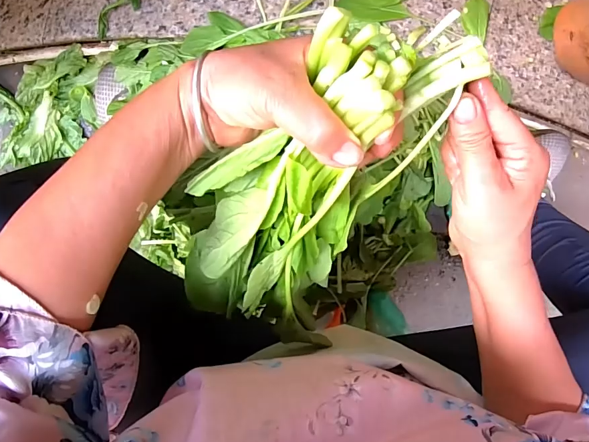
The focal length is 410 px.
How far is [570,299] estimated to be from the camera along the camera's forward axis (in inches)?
15.75

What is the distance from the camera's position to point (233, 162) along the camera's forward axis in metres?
0.227

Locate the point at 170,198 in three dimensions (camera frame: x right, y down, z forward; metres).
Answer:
(-0.152, -0.031, 0.487)

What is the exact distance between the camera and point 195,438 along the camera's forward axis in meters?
0.169

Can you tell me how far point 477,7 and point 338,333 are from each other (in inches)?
17.54

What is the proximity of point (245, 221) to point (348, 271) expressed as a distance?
285 mm

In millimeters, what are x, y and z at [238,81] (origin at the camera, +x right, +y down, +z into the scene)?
(-30, -67, 193)

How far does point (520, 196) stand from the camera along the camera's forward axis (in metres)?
0.209

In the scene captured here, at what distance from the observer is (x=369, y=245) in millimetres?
540

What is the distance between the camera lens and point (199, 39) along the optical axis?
465mm

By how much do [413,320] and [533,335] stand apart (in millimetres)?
587

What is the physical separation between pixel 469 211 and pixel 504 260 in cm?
4.0

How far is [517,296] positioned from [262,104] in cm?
19.3

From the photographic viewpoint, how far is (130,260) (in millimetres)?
347

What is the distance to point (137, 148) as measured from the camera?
0.205 m

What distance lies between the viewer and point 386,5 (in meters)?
0.458

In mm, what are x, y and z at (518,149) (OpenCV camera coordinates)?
(124, -45, 208)
